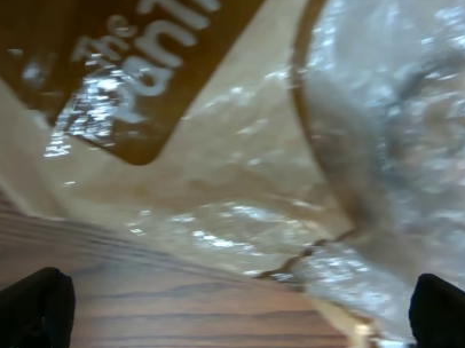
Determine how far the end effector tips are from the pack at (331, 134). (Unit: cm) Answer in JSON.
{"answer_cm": 5.4}
